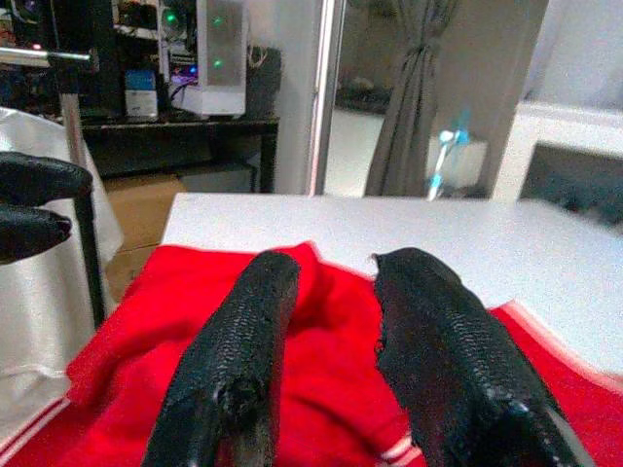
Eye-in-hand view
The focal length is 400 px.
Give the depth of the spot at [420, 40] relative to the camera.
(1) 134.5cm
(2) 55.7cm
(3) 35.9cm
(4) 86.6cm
(1) 134.5cm
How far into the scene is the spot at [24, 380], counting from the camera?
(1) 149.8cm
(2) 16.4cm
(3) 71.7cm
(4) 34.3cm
(3) 71.7cm
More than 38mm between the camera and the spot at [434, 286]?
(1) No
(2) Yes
(2) Yes
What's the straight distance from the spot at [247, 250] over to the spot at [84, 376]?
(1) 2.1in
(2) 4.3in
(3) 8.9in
(3) 8.9in
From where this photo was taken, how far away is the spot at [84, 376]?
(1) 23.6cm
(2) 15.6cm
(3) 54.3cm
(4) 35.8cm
(1) 23.6cm
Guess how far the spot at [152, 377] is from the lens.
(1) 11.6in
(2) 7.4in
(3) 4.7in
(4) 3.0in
(2) 7.4in
